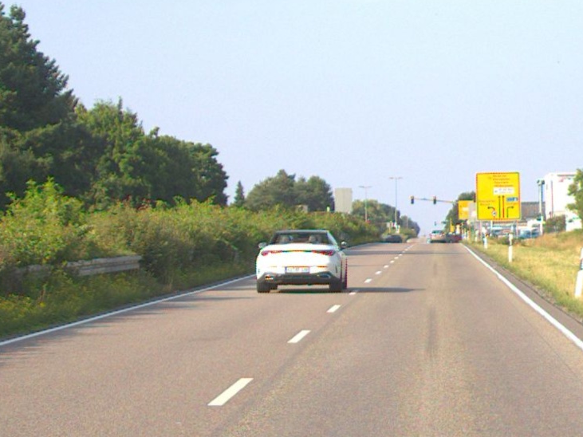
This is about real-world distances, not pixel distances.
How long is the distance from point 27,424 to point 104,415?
1066 mm

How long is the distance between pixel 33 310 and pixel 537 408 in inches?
659

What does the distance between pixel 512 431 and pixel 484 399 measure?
337 centimetres

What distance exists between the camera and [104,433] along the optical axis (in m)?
19.4

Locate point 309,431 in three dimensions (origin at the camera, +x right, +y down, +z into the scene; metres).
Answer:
(0.13, 1.52, 19.67)

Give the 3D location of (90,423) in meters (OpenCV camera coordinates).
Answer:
(-1.48, 1.51, 20.34)

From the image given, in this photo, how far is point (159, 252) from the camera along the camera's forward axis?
60.7 m

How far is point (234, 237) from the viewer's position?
7795 cm

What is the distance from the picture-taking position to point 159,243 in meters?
62.0

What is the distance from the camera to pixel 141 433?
19447mm

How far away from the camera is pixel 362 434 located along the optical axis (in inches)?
776

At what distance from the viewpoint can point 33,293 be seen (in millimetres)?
42606

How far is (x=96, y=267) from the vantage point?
49346mm

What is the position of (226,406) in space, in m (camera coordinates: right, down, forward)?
(-0.53, 1.51, 22.11)

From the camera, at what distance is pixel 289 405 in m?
22.3
